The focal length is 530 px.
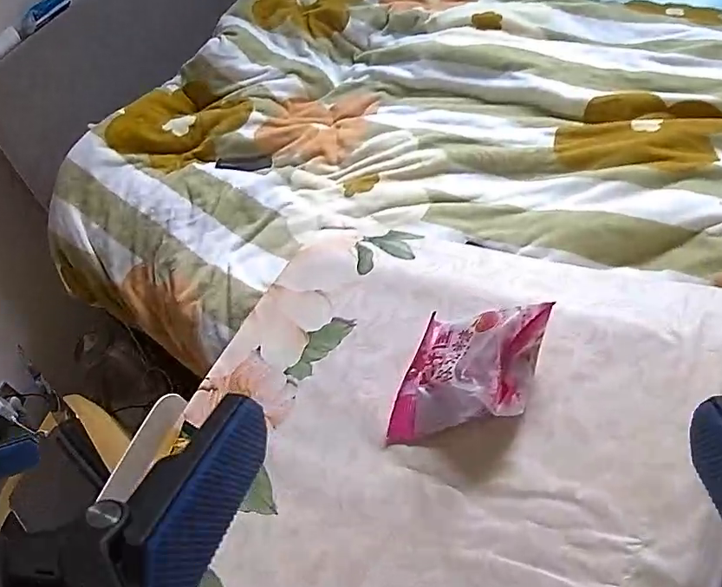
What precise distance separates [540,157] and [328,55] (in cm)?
62.5

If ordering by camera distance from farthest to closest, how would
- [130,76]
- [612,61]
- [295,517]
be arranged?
1. [130,76]
2. [612,61]
3. [295,517]

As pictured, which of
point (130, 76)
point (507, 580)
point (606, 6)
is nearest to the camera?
point (507, 580)

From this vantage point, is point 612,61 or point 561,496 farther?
point 612,61

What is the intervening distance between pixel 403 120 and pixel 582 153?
354 mm

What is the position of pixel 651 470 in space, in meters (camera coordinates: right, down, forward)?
(0.176, 0.116, 0.286)

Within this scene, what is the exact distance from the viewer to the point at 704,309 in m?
0.34

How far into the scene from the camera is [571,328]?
37.3 centimetres

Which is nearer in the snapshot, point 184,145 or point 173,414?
point 173,414

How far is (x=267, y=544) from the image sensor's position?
34.8cm

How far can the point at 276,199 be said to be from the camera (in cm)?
91.4

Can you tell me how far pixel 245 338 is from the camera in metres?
0.47

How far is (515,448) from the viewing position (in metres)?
0.33

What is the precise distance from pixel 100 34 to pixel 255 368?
107.3cm

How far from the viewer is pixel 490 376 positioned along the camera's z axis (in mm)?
325

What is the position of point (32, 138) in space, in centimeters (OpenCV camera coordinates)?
(-77.0, -32.3, 101.0)

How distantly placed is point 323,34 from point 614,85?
2.252 feet

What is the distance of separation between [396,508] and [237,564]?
5.01 inches

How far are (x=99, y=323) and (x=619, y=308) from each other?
127.7 centimetres

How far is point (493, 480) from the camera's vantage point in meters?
0.32

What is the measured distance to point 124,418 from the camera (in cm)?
124.0

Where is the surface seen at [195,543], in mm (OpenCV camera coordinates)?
(-32, 45, 87)

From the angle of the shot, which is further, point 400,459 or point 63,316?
point 63,316
